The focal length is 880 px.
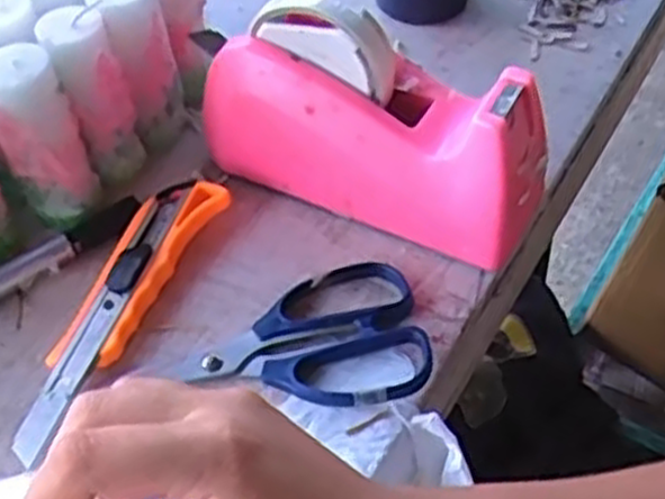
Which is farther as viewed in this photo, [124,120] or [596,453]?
[596,453]

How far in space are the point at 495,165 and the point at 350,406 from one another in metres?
0.14

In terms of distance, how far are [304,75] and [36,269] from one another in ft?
0.59

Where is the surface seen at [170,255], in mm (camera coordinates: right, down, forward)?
(-87, 3, 480)

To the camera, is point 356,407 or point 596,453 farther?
point 596,453

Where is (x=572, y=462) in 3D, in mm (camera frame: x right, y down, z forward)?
(229, 204, 835)

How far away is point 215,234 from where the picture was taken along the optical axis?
512 mm

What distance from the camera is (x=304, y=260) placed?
49.7 centimetres

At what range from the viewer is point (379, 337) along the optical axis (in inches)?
17.63

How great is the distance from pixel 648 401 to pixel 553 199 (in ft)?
1.67

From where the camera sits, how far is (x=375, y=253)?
493 mm

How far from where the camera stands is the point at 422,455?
0.43m

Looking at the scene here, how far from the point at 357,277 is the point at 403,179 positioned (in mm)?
59

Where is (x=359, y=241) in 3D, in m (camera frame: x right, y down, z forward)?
(0.015, -0.005, 0.499)

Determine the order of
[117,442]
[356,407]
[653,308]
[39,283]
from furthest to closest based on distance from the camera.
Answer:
[653,308] → [39,283] → [356,407] → [117,442]

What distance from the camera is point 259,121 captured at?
0.48 m

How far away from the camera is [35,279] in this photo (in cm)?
49.1

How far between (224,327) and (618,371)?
65.0 cm

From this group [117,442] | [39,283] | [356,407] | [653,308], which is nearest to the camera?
[117,442]

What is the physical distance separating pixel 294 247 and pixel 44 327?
142 mm

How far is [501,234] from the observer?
457 mm

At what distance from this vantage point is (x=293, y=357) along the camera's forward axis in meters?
0.44

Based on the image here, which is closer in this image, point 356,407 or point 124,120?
point 356,407
